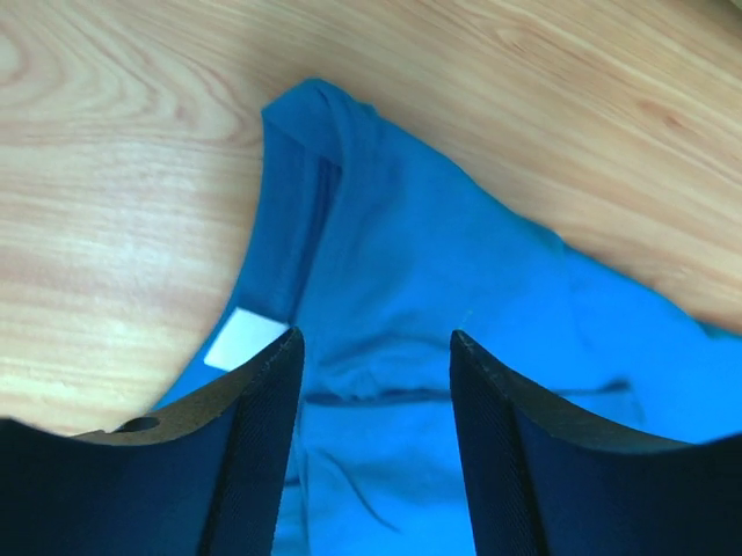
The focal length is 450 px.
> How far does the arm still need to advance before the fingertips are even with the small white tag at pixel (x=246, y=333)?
15 mm
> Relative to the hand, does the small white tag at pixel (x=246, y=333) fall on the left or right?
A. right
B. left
B
